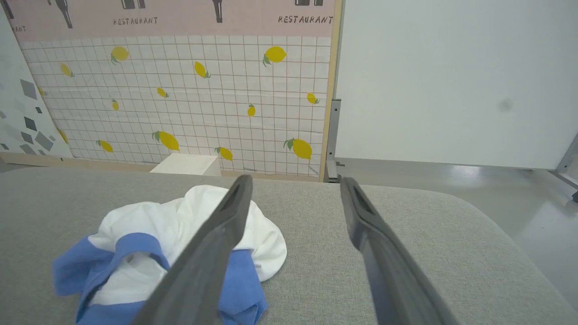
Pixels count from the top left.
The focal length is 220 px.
Operator: Is it the case that the plain white panel @ (451,81) lies farther from the camera than pixel (196,256)?
Robot: Yes
Operator: Could you estimate how far the garment @ (149,252) is from the camera? Give it in inches. No need to be exact. Tell me briefly.
Robot: About 7 inches.
Operator: Please report the distance between the lens and pixel (123,102). Give it in inches. No need to be exact. Tell me briefly.
Robot: Depth: 35 inches.
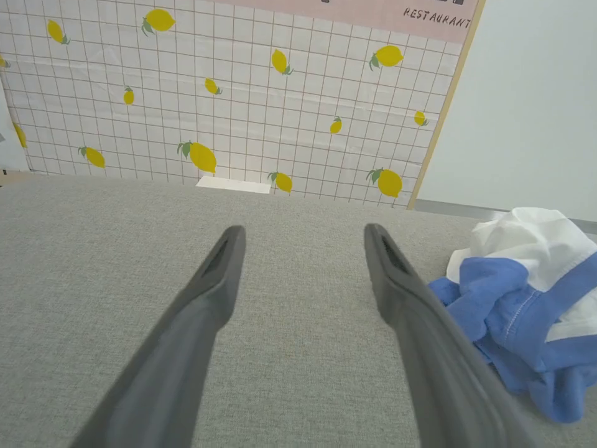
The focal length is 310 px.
Operator: Is it the case that the garment @ (544,299) lies farther from the camera than pixel (587,68)?
Robot: No
Operator: Could you estimate how far the lemon-print grid panel @ (220,93) is from the camera? Give it in inches. No need to be exact. Tell me briefly.
Robot: About 32 inches.
Operator: Please report the distance between the lens and pixel (337,254). Give it in inches. No need to be exact. Tell me briefly.
Robot: Depth: 13 inches.
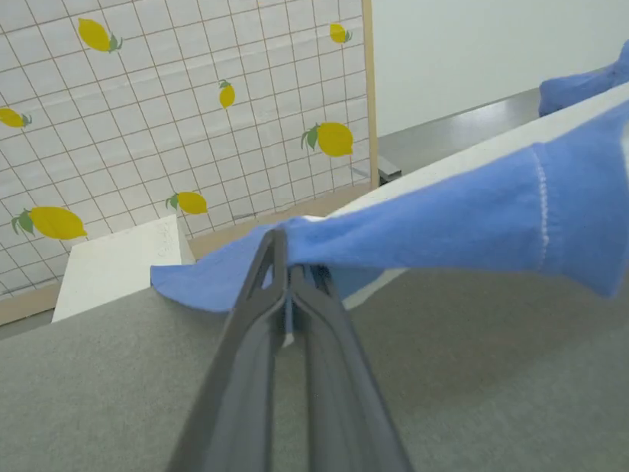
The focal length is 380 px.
Operator: Is it the case that pixel (559,411) lies farther from the camera than the white box @ (115,263)?
Robot: No
Operator: Could you estimate how far the lemon-patterned grid panel @ (17,105) is from the camera? Give it in inches. No need to be exact. Tell me briefly.
Robot: About 21 inches.
Operator: Please report the distance between the lens and pixel (204,84). Give it in inches. No need to be exact. Tell me briefly.
Robot: Depth: 25 inches.
